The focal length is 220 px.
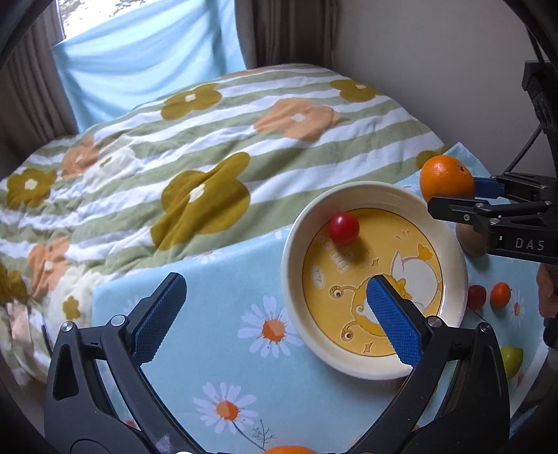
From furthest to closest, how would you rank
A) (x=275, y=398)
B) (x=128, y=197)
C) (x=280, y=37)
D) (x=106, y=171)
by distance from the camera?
(x=280, y=37) → (x=106, y=171) → (x=128, y=197) → (x=275, y=398)

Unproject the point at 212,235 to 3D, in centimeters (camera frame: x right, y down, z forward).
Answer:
(-13.4, 4.6, 42.6)

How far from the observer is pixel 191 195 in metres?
0.484

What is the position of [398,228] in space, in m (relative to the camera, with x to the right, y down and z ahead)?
(0.139, 0.018, 0.220)

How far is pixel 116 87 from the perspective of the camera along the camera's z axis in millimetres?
820

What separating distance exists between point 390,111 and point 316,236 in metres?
0.696

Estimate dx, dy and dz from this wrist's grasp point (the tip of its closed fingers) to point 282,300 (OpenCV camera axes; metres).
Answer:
(0.004, 0.047, 0.061)

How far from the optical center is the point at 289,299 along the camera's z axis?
0.517 feet

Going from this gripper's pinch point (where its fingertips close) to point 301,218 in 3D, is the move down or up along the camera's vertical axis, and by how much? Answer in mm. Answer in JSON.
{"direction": "up", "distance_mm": 30}

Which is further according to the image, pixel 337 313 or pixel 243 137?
pixel 243 137

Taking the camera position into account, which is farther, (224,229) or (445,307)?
(224,229)

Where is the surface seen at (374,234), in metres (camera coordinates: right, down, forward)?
(0.105, 0.023, 0.218)

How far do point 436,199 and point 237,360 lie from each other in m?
0.215

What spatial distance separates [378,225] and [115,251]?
565mm

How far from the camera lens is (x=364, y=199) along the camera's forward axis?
228 millimetres

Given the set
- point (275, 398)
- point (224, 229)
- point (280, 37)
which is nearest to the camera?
point (275, 398)

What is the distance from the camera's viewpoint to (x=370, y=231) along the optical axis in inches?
8.66

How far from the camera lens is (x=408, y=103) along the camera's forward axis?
790 mm

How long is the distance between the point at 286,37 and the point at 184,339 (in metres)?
1.410

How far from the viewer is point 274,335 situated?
0.173 metres

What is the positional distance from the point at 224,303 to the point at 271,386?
0.093 m

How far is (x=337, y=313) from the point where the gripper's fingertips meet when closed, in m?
0.090

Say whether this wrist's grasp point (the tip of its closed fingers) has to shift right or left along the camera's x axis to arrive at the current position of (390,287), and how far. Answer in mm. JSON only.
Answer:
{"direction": "right", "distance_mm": 56}

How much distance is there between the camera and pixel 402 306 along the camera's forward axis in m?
0.076

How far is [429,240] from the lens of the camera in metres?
0.205

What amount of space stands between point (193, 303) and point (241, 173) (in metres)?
0.358
